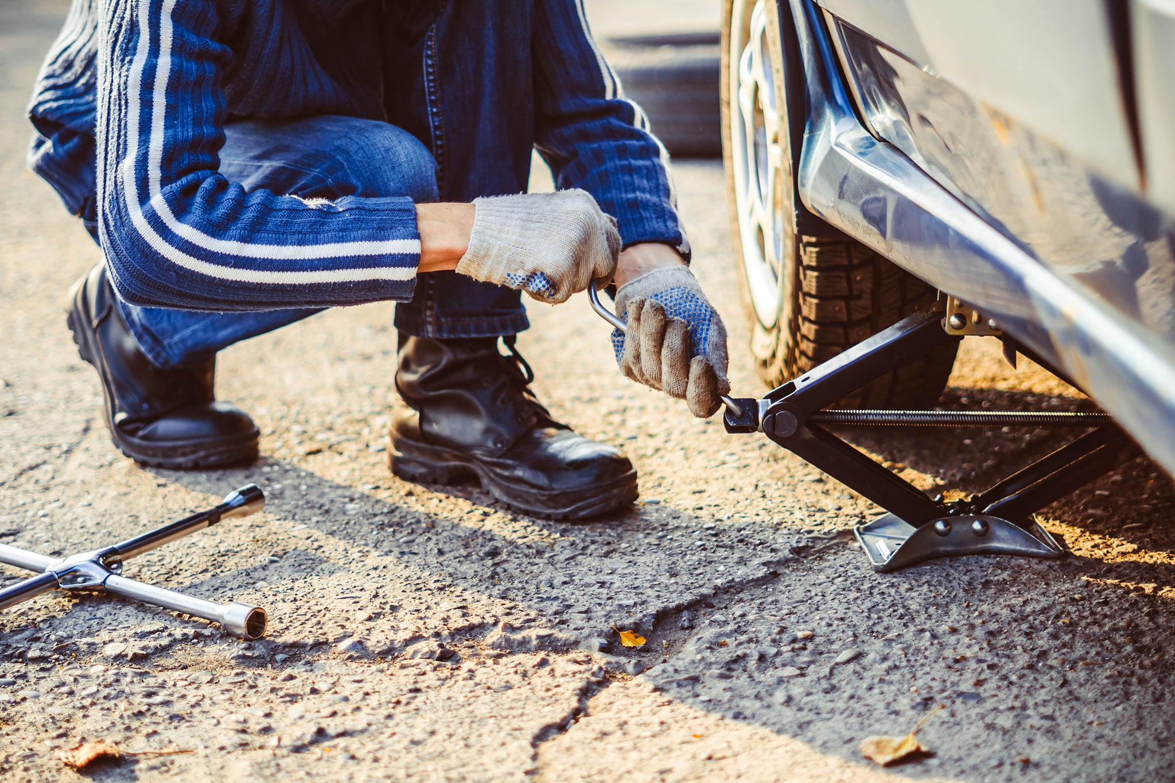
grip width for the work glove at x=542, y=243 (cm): 9
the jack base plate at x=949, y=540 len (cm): 17
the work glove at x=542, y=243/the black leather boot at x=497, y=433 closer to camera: work glove
